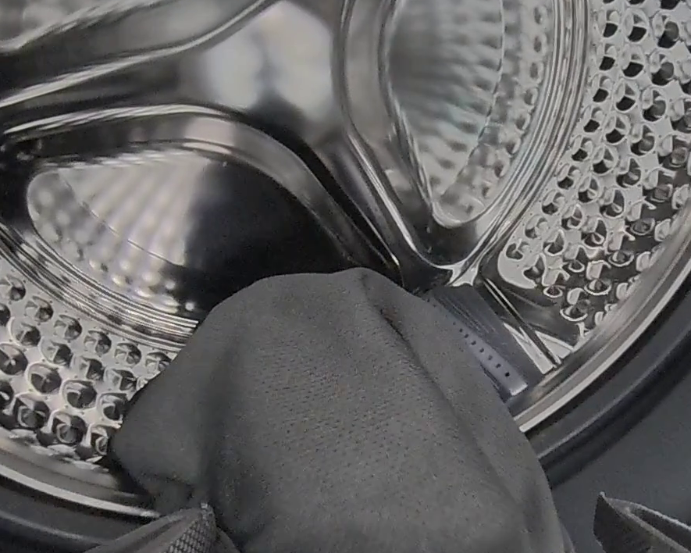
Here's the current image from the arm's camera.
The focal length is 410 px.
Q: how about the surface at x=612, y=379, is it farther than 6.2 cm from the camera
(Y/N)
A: Y
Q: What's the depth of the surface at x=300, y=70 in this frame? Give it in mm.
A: It's 246 mm away.
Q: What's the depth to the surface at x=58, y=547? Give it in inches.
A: The depth is 4.1 in.
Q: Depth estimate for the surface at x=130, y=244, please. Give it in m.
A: Roughly 0.303 m.
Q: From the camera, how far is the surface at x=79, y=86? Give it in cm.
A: It's 22.5 cm away.
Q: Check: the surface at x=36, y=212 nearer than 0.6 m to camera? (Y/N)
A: Y
